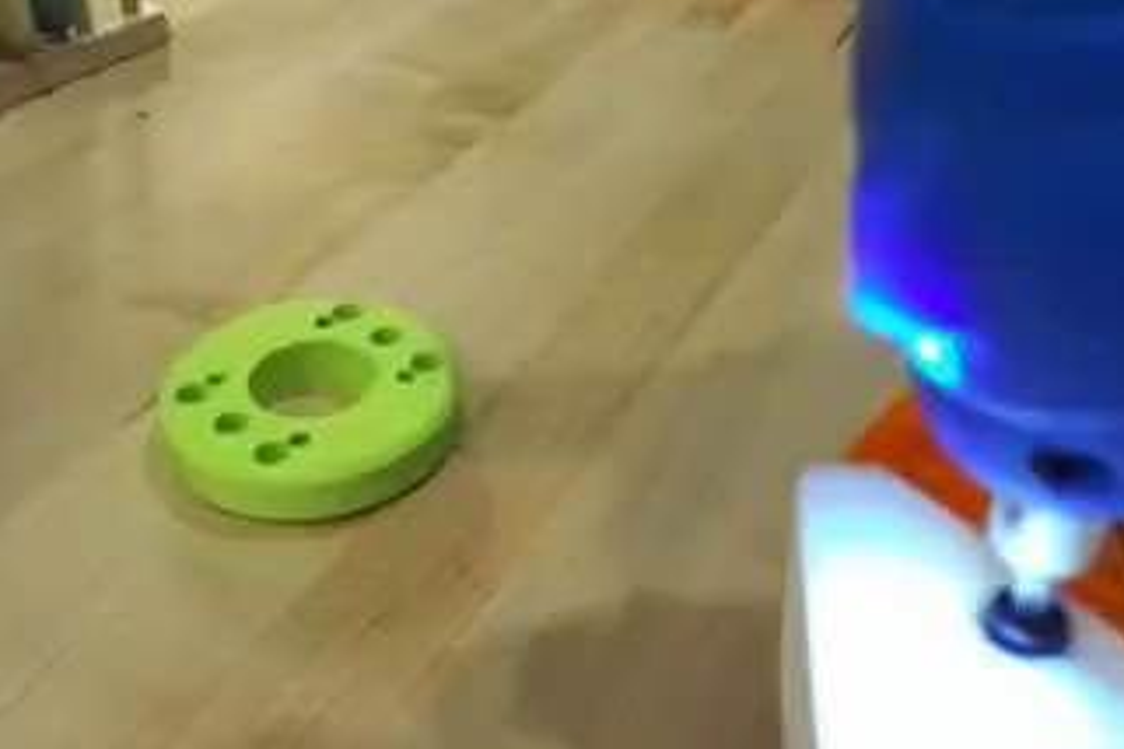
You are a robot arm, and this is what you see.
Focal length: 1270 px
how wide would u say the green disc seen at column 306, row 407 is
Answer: 8.4 cm
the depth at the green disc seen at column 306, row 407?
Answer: 40.5 cm
